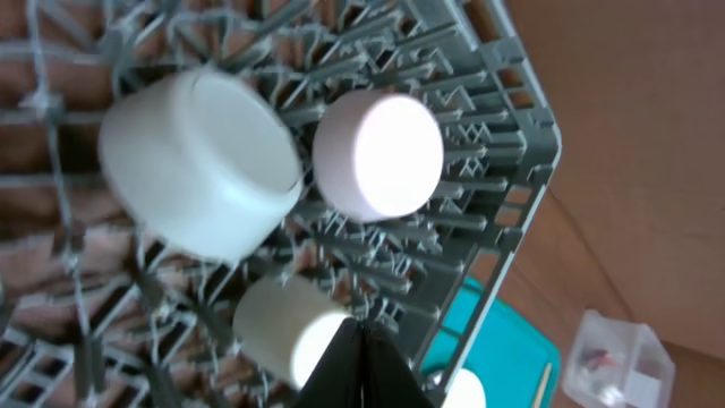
Any idea how far the cup at (x=289, y=330) is from the surface at (x=478, y=59)?
=> Approximately 13.5 inches.
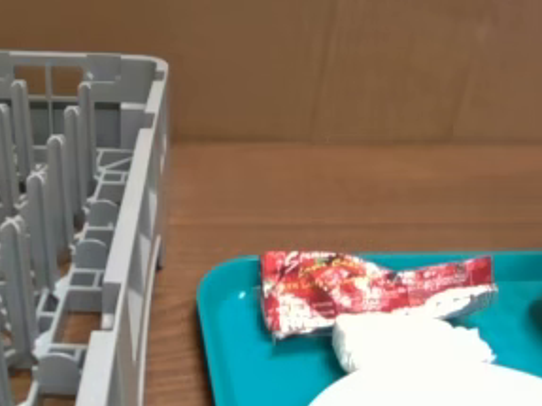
Any idea how far the surface at (x=495, y=55) is from the surface at (x=357, y=191)?
=> Approximately 8.2 inches.
